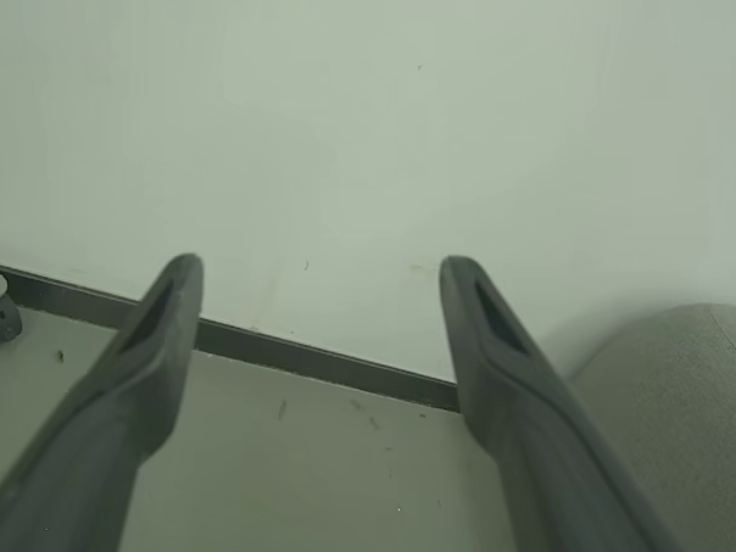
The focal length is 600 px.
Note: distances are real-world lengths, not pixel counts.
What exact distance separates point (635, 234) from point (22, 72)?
0.692 meters

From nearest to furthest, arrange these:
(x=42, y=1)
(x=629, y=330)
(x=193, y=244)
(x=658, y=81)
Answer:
(x=42, y=1) → (x=658, y=81) → (x=193, y=244) → (x=629, y=330)

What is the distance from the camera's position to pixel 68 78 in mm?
548

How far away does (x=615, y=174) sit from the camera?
0.664 m

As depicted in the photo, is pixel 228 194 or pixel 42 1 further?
pixel 228 194

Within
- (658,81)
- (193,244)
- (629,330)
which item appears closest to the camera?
(658,81)

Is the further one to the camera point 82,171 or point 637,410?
point 637,410

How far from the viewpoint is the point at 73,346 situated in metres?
0.708

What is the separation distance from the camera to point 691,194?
0.687 meters

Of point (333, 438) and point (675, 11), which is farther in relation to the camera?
point (333, 438)

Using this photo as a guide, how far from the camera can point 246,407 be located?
758mm

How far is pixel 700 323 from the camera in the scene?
0.693 metres

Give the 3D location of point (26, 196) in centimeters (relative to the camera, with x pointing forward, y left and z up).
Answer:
(62.7, 37.9, 8.8)

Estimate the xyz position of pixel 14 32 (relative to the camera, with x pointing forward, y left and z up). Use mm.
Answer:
(516, 330, 228)

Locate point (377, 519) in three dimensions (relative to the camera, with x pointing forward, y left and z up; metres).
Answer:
(0.720, -0.012, -0.293)

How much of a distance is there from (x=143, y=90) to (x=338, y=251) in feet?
0.927

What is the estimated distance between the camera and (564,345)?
836 millimetres

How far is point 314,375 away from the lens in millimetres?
839

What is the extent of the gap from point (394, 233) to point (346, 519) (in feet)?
1.118

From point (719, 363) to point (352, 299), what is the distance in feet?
1.341

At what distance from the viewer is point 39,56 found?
0.532 m

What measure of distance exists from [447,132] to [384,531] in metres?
0.468

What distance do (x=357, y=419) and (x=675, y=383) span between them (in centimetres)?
39.1
